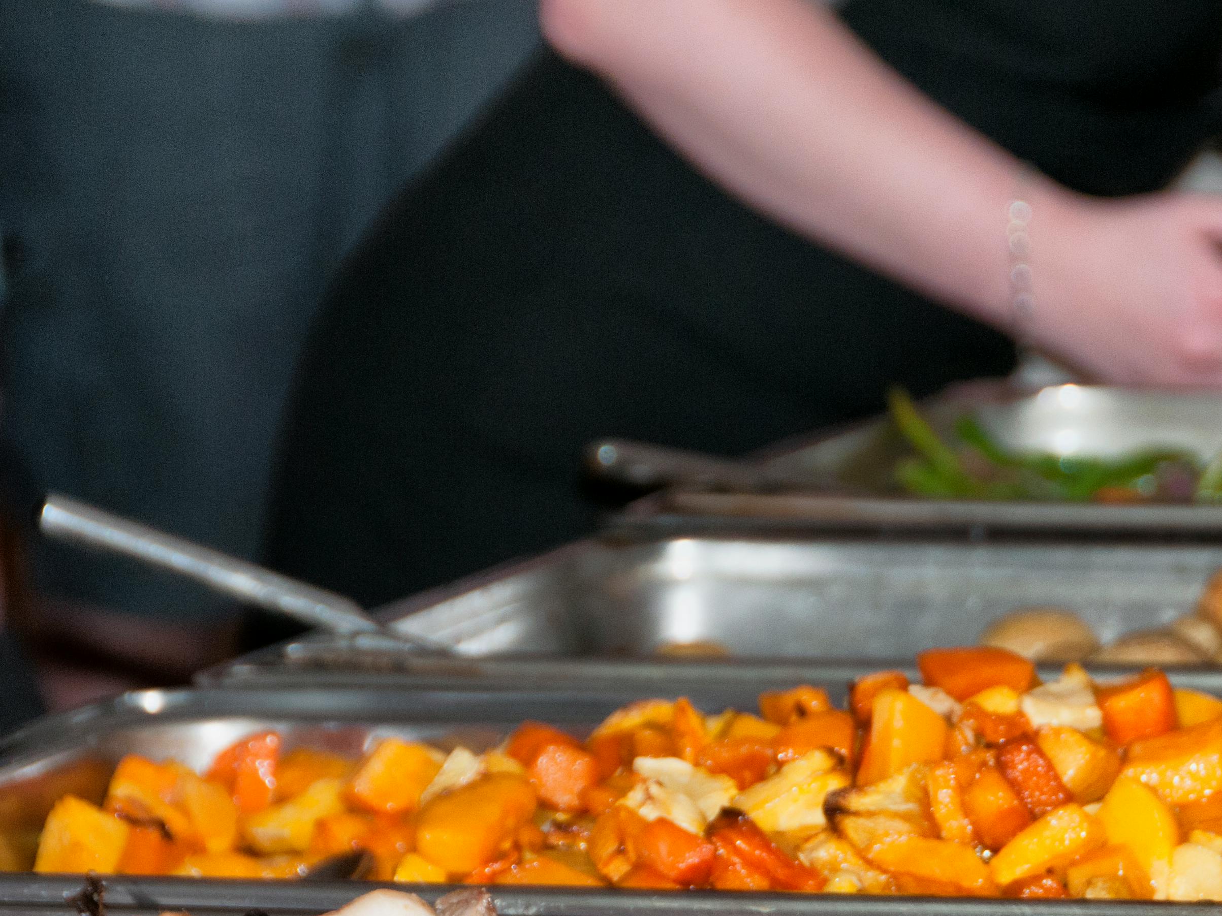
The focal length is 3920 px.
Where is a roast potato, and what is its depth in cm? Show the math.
Location: (1044, 635)
Edges: (983, 630), (1100, 641)
Size in pixels = sqrt((1100 - 983)**2 + (641 - 630)**2) = 118 px
Actual size ~ 4.2 cm
Depth = focal length * actual size / size in pixels = 3920 * 4.2 / 118 = 139.5 cm
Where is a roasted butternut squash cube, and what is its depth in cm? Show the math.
Location: (933, 863)
Edges: (863, 850), (996, 883)
Size in pixels = sqrt((996 - 863)**2 + (883 - 850)**2) = 137 px
Actual size ~ 3.8 cm
Depth = focal length * actual size / size in pixels = 3920 * 3.8 / 137 = 108.7 cm
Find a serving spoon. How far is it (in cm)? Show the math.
Location: (220, 571)
Edges: (41, 510), (451, 650)
Size in pixels = sqrt((451 - 41)**2 + (650 - 510)**2) = 433 px
Actual size ~ 14.2 cm
Depth = focal length * actual size / size in pixels = 3920 * 14.2 / 433 = 128.6 cm
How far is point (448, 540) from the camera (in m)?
1.806
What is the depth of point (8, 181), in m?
1.783
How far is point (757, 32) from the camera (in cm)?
164.8
